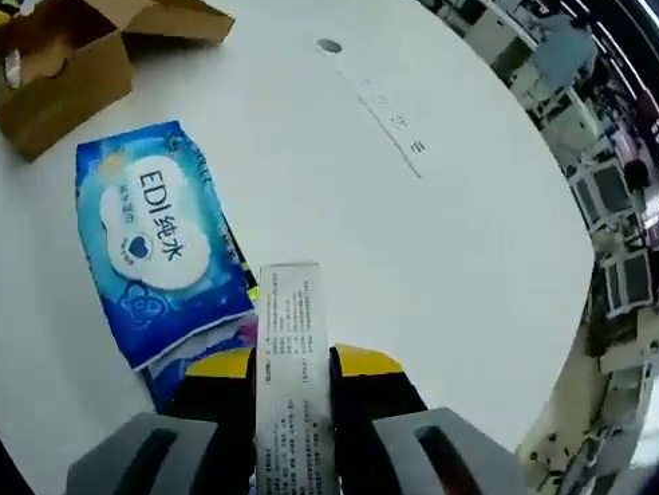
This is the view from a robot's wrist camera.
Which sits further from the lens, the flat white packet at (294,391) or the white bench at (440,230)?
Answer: It's the white bench.
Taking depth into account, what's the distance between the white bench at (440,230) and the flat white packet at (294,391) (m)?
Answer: They're about 0.278 m apart.
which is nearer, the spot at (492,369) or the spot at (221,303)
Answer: The spot at (221,303), by the look of it.
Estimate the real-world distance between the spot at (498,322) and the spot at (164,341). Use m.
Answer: Close to 0.375 m.
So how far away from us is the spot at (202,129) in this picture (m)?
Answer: 0.247 m.
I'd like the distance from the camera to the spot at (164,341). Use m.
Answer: 0.153 m.
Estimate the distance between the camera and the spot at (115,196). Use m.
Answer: Roughly 0.163 m.
